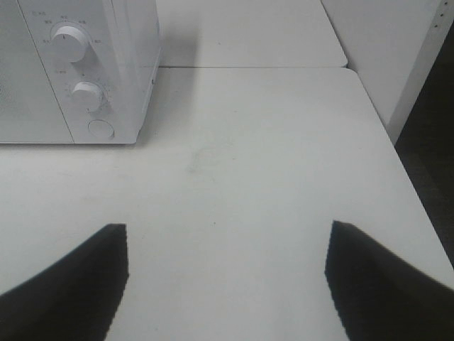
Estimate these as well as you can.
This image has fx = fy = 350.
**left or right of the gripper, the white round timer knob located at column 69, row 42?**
Left.

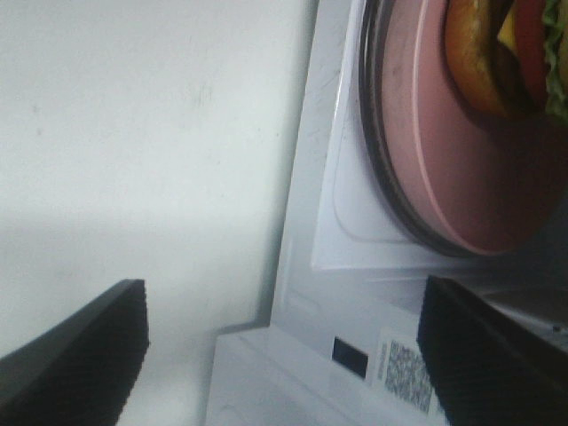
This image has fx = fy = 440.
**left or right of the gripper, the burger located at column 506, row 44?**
Right.

